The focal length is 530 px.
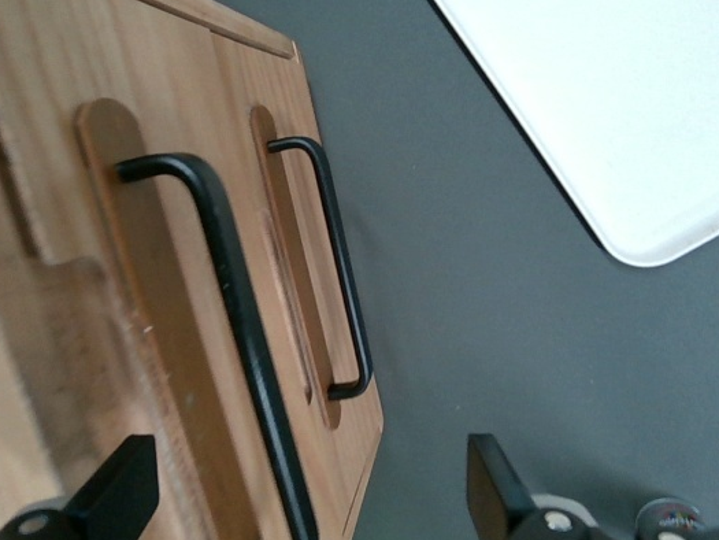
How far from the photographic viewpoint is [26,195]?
0.138 metres

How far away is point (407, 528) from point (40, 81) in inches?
20.10

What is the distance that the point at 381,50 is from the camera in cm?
41.5

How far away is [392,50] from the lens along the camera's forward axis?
0.413m

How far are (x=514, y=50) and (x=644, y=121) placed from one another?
0.108m

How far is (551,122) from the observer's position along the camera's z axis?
1.314 ft

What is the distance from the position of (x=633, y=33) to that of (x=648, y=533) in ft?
1.239

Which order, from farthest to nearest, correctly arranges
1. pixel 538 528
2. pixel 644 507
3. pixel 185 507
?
pixel 644 507
pixel 185 507
pixel 538 528

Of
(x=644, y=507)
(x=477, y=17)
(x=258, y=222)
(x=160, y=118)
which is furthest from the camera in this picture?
(x=644, y=507)

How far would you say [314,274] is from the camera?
0.347m

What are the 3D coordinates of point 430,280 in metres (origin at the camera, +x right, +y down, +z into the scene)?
(0.061, 0.009, 0.456)

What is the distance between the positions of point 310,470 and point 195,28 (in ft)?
0.787

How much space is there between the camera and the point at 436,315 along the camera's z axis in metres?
0.463

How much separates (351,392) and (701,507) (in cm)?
33.8

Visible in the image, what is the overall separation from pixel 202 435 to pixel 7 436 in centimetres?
6.9

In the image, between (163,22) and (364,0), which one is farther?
(364,0)

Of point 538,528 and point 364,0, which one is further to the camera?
point 364,0

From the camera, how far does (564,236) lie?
42.2 cm

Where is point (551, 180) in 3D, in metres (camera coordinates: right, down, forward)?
(0.148, -0.070, 0.414)

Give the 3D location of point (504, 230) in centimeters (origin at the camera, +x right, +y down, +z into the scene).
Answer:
(11.7, -3.2, 43.1)

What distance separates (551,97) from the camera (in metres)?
0.396

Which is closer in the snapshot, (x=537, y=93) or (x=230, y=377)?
(x=230, y=377)

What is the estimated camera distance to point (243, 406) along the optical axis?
0.743 ft
